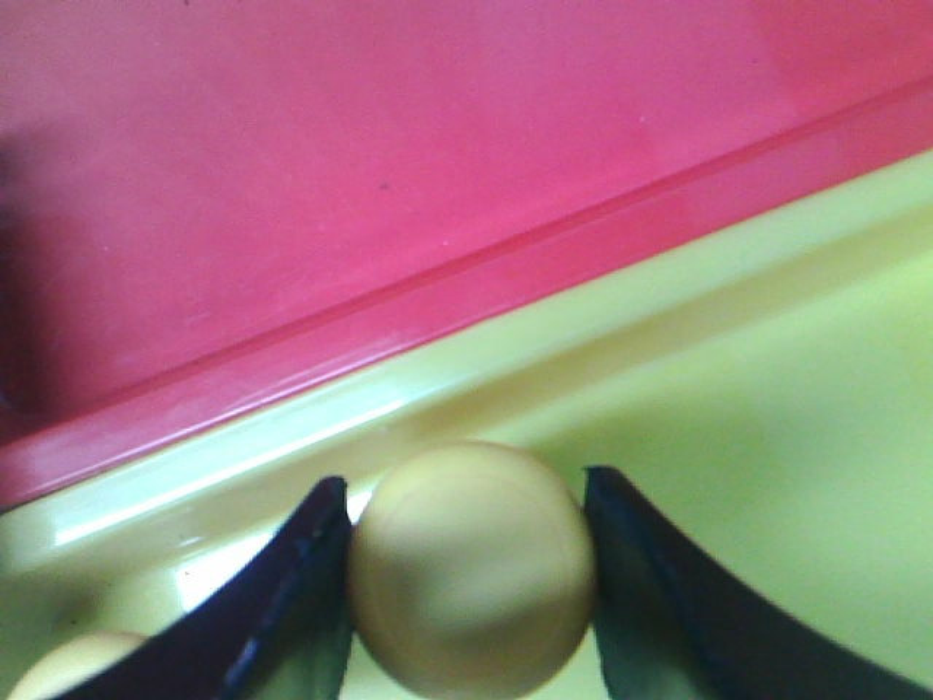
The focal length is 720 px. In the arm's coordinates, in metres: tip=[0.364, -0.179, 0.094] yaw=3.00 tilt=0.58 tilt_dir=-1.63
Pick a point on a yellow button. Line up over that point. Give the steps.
Yellow button: pixel (471, 569)
Where the gripper would land: (480, 530)
Offset right in the image ≈ 0.000 m
Offset up in the image ≈ -0.004 m
Image right, in the arm's axes = (cos(yaw), sin(yaw)) = (cos(3.00), sin(3.00)) = (-0.990, 0.141)
Image up, in the arm's axes = (-sin(yaw), cos(yaw)) = (-0.141, -0.990)
Move = offset right × image right + offset up × image up = 0.000 × (-0.990, 0.141) + (-0.004) × (-0.141, -0.990) = (0.001, 0.004) m
Goal = tip + move = (0.364, -0.179) + (0.001, 0.004) = (0.365, -0.175) m
Distance to move = √(0.001² + 0.004²) = 0.004 m
Lined up before moving (within 0.02 m)? 0.004 < 0.02, so yes
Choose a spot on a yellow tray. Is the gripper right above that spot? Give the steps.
Yellow tray: pixel (760, 394)
Where the gripper would land: (480, 530)
Offset right in the image ≈ 0.072 m
Offset up in the image ≈ 0.032 m
Image right, in the arm's axes = (cos(yaw), sin(yaw)) = (cos(3.00), sin(3.00)) = (-0.990, 0.141)
Image up, in the arm's axes = (-sin(yaw), cos(yaw)) = (-0.141, -0.990)
Move = offset right × image right + offset up × image up = 0.072 × (-0.990, 0.141) + 0.032 × (-0.141, -0.990) = (-0.076, -0.022) m
Goal = tip + move = (0.364, -0.179) + (-0.076, -0.022) = (0.288, -0.201) m
Distance to move = √((-0.076)² + (-0.022)²) = 0.079 m
Lined up (within 0.02 m)? 0.079 ≥ 0.02, so no
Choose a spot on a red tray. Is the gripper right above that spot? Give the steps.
Red tray: pixel (363, 177)
Where the gripper would land: (480, 530)
Offset right in the image ≈ -0.035 m
Offset up in the image ≈ 0.097 m
Image right, in the arm's axes = (cos(yaw), sin(yaw)) = (cos(3.00), sin(3.00)) = (-0.990, 0.141)
Image up, in the arm's axes = (-sin(yaw), cos(yaw)) = (-0.141, -0.990)
Move = offset right × image right + offset up × image up = -0.035 × (-0.990, 0.141) + 0.097 × (-0.141, -0.990) = (0.021, -0.101) m
Goal = tip + move = (0.364, -0.179) + (0.021, -0.101) = (0.385, -0.280) m
Distance to move = √(0.021² + (-0.101)²) = 0.103 m
Lined up (within 0.02 m)? 0.103 ≥ 0.02, so no
